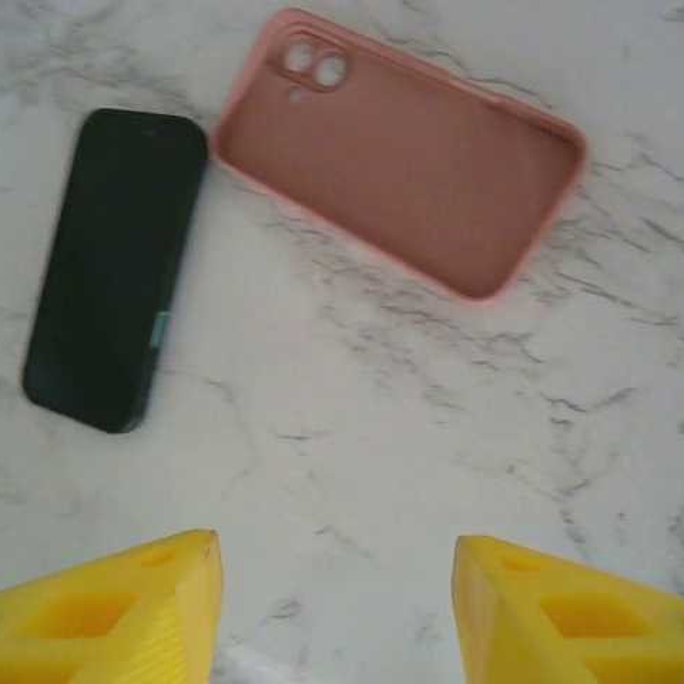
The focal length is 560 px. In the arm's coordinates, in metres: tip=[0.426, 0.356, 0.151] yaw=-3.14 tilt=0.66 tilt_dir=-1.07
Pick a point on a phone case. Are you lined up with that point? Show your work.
Phone case: at (435, 167)
Going straight down, the gripper lands at: (458, 487)
Error right in the image ≈ -0.005 m
Error up in the image ≈ 0.125 m
Image right, in the arm's axes = (cos(yaw), sin(yaw)) = (cos(-3.14), sin(-3.14)) = (-1.000, -0.002)
Image up, in the arm's axes = (-sin(yaw), cos(yaw)) = (0.002, -1.000)
Move = error right × image right + error up × image up = -0.005 × (-1.000, -0.002) + 0.125 × (0.002, -1.000) = (0.005, -0.125) m
New position = tip + move = (0.426, 0.356) + (0.005, -0.125) = (0.431, 0.231) m
Distance to move = √(0.005² + (-0.125)²) = 0.125 m
Lined up (within 0.02 m)? 0.125 ≥ 0.02, so no
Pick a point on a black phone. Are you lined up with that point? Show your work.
Black phone: at (140, 163)
Going straight down, the gripper lands at: (458, 487)
Error right in the image ≈ -0.141 m
Error up in the image ≈ 0.144 m
Image right, in the arm's axes = (cos(yaw), sin(yaw)) = (cos(-3.14), sin(-3.14)) = (-1.000, -0.002)
Image up, in the arm's axes = (-sin(yaw), cos(yaw)) = (0.002, -1.000)
Move = error right × image right + error up × image up = -0.141 × (-1.000, -0.002) + 0.144 × (0.002, -1.000) = (0.141, -0.144) m
New position = tip + move = (0.426, 0.356) + (0.141, -0.144) = (0.567, 0.212) m
Distance to move = √(0.141² + (-0.144)²) = 0.202 m
Lined up (within 0.02 m)? 0.202 ≥ 0.02, so no
